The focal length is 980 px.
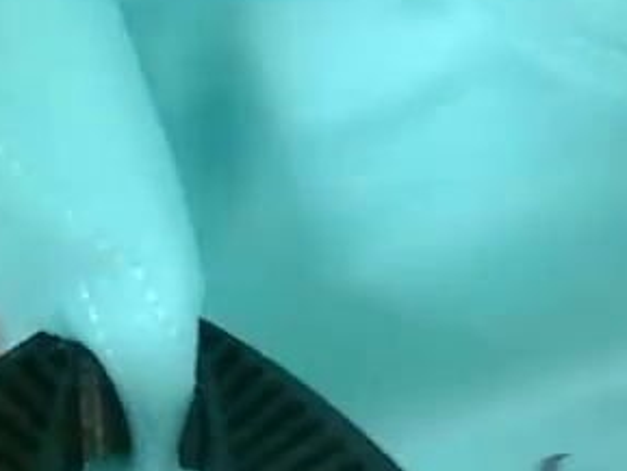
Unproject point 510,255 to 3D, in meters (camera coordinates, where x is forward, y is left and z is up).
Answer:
(0.150, -0.029, -0.003)

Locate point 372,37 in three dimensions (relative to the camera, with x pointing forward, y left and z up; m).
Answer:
(0.131, -0.008, 0.026)

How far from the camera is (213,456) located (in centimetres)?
10.8

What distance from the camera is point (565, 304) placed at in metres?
0.15

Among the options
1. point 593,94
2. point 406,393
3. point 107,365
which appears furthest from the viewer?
point 406,393

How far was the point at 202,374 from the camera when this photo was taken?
0.12 m

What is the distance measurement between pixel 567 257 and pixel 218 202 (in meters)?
0.05

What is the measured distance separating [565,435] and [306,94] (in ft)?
0.24

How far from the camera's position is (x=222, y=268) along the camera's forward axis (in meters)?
0.15

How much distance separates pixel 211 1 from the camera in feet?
0.42

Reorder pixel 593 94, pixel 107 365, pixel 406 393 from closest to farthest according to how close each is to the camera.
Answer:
pixel 107 365
pixel 593 94
pixel 406 393

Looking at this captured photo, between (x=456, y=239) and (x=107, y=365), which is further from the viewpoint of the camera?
(x=456, y=239)

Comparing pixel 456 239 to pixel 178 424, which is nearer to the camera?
pixel 178 424

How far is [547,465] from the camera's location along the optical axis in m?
0.17

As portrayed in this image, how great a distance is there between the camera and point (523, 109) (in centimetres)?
13.9

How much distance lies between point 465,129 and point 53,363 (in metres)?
0.07

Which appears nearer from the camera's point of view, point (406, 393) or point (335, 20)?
point (335, 20)

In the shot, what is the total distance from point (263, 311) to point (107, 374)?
0.04 metres

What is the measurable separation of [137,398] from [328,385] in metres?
0.05

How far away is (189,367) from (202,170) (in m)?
0.03

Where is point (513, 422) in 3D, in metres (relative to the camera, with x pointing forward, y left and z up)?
(0.164, -0.032, -0.030)

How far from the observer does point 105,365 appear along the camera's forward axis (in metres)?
0.12

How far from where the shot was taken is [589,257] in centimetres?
15.1
